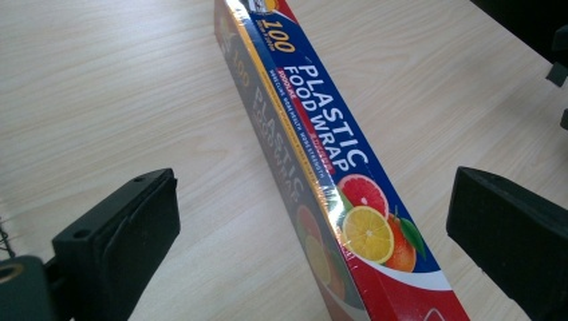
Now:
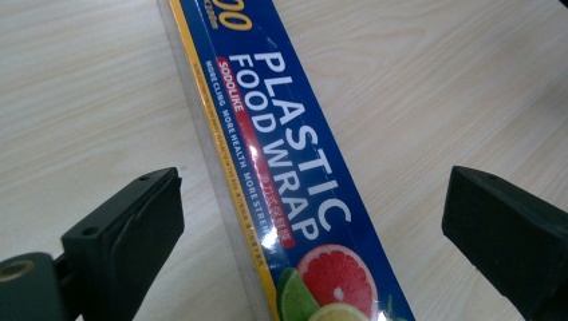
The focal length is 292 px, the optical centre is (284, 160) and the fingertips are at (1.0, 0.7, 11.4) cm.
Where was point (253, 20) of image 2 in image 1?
[295, 46]
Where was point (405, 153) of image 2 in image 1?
[401, 139]
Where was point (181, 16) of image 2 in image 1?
[250, 44]
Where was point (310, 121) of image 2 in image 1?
[336, 105]
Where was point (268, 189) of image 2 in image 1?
[316, 142]
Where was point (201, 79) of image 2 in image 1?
[268, 81]
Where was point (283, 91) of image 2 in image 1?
[318, 88]
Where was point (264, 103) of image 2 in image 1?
[308, 94]
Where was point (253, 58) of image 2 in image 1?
[298, 68]
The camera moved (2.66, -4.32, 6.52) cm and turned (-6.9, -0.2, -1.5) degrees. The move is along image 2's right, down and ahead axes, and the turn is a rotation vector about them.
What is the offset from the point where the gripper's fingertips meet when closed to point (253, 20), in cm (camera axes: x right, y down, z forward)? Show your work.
Same point in image 1: (295, 46)
Lens distortion: small
Corrected for the turn = (295, 46) rotated by (6.9, 0.2, 1.5) degrees = (300, 4)
Parallax in x = 300 - 253 = 47 px
Pixels from centre = 300 - 284 = 16 px
Depth = (focal length * move right - pixels from centre * move ahead) / parallax = (292 * 2.66 - 16 * 6.52) / 47 = (776.72 - 104.32) / 47 = 672.4 / 47 = 14.3 cm
Right of the camera = (x - centre x) * depth / focal length = (253 - 284) * 14.3 / 292 = -1.5 cm
Down from the camera = (y - centre y) * depth / focal length = (20 - 160) * 14.3 / 292 = -6.9 cm
From the fingertips = (right, down, depth) - fingertips = (-1.5, -6.9, 14.3) - (1.0, 0.7, 11.4) = (-2.5, -7.6, 2.9) cm
Between the fingers? no
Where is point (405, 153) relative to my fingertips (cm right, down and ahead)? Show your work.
Same point in image 1: (401, 139)
Lens distortion: small
Corrected for the turn = (401, 139) rotated by (6.9, 0.2, 1.5) degrees = (405, 106)
Parallax in y = 106 - 153 = -47 px
Pixels from centre = 106 - 160 = -54 px
Depth = (focal length * move down - pixels from centre * move ahead) / parallax = (292 * (-4.32) - (-54) * 6.52) / (-47) = (-1261.44 - (-352.08)) / (-47) = -909.36 / (-47) = 19.3 cm
Right of the camera = (x - centre x) * depth / focal length = (405 - 284) * 19.3 / 292 = 8.0 cm
Down from the camera = (y - centre y) * depth / focal length = (153 - 160) * 19.3 / 292 = -0.5 cm
From the fingertips = (right, down, depth) - fingertips = (8.0, -0.5, 19.3) - (1.0, 0.7, 11.4) = (7.0, -1.2, 7.9) cm
Between the fingers? no
